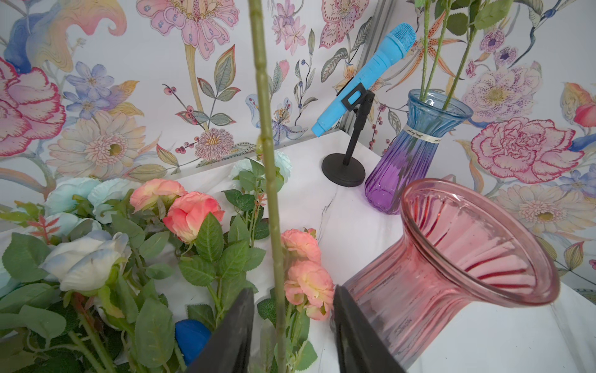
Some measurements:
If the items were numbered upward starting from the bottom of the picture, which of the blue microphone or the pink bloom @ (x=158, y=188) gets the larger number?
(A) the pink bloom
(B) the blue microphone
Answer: B
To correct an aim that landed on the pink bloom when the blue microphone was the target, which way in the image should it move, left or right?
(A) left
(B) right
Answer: B
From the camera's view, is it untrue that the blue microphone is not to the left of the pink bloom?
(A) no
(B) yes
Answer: A
